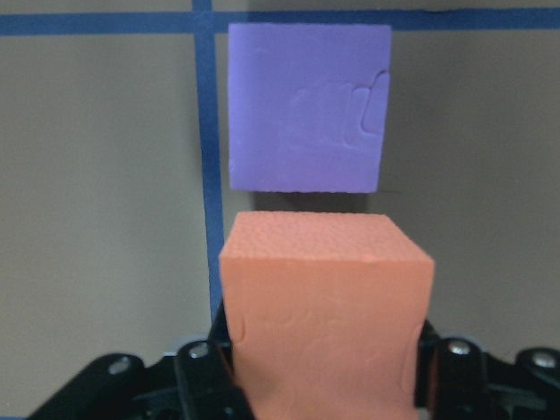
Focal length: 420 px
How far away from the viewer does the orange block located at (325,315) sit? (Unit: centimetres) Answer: About 11.7 centimetres.
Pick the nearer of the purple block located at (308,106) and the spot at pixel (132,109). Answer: The purple block located at (308,106).
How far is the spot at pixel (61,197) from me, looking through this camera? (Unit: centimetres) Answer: About 22.3 centimetres.
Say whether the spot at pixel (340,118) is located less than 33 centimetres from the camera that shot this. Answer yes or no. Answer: Yes.
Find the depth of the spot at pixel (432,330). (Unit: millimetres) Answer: About 120 millimetres.
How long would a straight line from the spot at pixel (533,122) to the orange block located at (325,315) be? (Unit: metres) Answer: About 0.164 metres.
